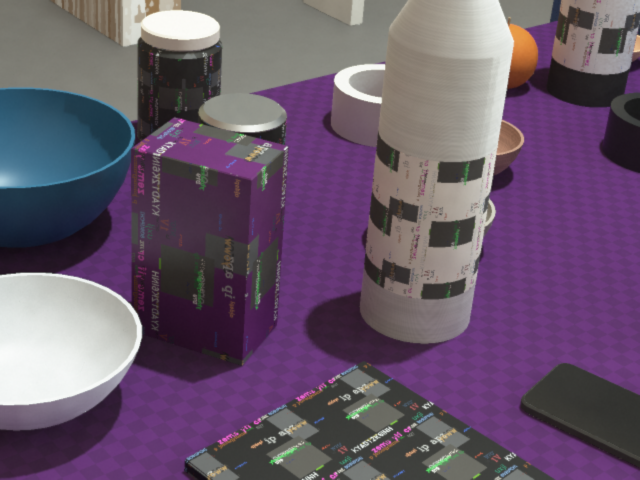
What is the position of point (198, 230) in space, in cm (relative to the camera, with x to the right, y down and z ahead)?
(-8.5, -0.7, 85.8)

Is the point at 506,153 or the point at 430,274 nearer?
the point at 430,274

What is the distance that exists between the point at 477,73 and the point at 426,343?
0.222 m

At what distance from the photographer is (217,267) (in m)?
0.866

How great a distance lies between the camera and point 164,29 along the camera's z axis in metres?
1.141

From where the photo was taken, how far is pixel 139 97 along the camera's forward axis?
1178mm

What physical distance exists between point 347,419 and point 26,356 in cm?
23.7

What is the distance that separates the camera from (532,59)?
1.365 metres

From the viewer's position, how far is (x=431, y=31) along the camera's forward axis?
82.9 centimetres

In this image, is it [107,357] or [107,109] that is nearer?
[107,357]

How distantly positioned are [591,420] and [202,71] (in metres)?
0.505

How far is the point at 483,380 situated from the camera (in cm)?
90.5

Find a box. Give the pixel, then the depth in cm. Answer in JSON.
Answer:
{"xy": [207, 237], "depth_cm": 85.8}

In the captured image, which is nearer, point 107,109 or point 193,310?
point 193,310

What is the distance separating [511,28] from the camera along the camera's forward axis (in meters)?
1.367

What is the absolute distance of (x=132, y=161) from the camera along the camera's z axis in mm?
855

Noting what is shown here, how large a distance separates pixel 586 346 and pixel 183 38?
461 millimetres

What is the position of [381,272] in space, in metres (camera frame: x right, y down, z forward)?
(0.046, 0.025, 0.927)
